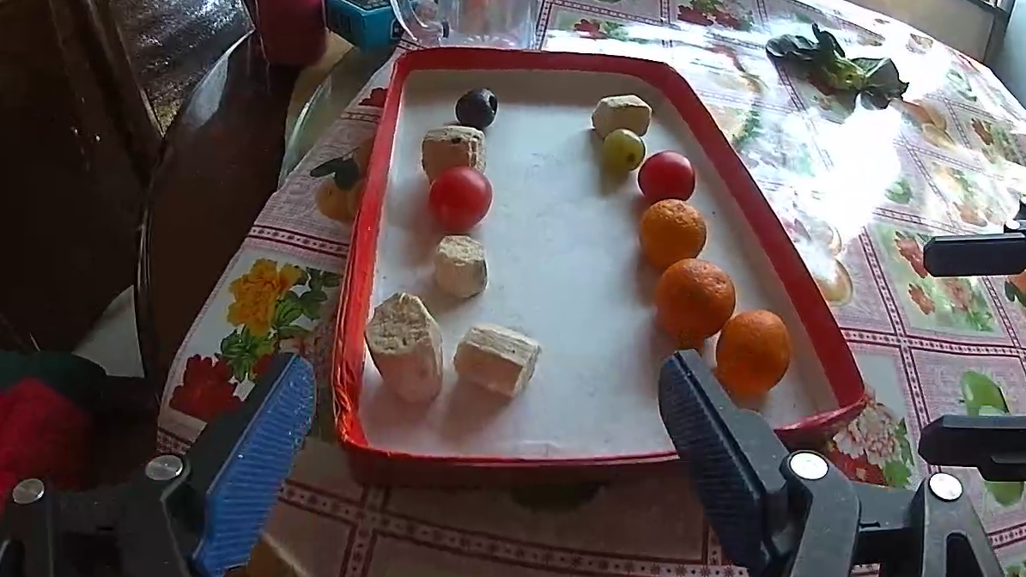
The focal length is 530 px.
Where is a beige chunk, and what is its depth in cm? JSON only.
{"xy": [404, 333], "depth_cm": 17.9}
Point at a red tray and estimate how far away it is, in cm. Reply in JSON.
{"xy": [585, 418], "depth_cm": 19.2}
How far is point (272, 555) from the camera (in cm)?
15.5
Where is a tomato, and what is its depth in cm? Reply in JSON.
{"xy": [461, 193], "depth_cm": 25.8}
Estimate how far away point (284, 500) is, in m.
0.17
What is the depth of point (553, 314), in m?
0.23
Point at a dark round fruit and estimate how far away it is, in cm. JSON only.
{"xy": [476, 108], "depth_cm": 33.2}
